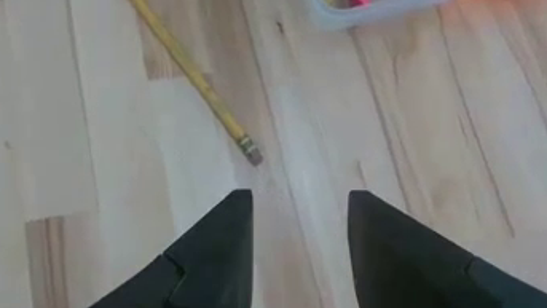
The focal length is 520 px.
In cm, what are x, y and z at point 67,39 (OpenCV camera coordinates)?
(-14.1, -7.9, 34.4)

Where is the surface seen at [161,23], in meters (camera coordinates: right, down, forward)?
(-0.080, -0.093, 0.361)

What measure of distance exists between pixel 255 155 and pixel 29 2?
0.623ft

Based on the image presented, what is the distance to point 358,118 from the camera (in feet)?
1.219

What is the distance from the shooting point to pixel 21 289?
29.5 centimetres

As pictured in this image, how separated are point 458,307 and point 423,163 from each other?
1.046 feet

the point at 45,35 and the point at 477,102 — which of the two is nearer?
the point at 45,35

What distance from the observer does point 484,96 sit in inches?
15.70

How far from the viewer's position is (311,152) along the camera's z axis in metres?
0.357

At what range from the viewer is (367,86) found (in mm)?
381

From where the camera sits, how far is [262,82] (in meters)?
0.364

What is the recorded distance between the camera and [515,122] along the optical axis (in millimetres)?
398

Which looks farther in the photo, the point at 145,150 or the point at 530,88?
the point at 530,88

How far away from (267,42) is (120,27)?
105 mm

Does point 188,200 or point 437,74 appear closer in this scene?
point 188,200

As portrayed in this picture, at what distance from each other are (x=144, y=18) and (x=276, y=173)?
0.144m

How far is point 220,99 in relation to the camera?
354 mm

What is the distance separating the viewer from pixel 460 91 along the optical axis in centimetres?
39.5

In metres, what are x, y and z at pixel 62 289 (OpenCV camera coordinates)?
(-0.122, 0.078, 0.300)

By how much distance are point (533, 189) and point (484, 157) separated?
4.2cm

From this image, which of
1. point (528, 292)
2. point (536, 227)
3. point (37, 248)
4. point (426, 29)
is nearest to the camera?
point (528, 292)

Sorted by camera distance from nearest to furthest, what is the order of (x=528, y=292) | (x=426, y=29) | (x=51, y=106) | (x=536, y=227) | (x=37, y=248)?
(x=528, y=292) < (x=37, y=248) < (x=51, y=106) < (x=536, y=227) < (x=426, y=29)

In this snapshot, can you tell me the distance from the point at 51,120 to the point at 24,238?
7.5 cm
